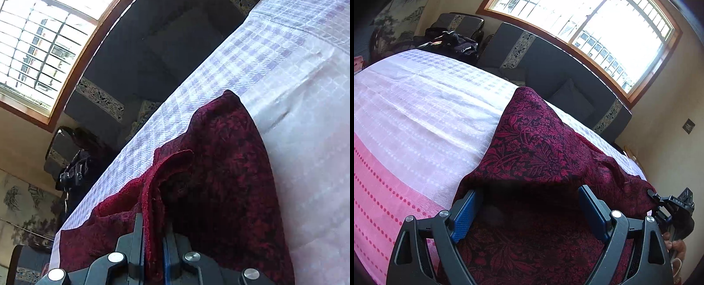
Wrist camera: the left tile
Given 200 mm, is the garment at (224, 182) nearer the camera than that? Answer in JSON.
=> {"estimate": true}
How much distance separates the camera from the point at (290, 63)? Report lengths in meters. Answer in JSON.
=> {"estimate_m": 0.149}
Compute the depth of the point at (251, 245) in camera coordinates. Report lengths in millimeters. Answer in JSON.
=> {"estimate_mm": 92}
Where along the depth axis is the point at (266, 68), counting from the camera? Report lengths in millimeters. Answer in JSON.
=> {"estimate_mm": 173}
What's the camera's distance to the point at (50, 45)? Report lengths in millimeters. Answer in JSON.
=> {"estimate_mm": 1039}
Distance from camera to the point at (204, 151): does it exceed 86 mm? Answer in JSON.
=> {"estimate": true}
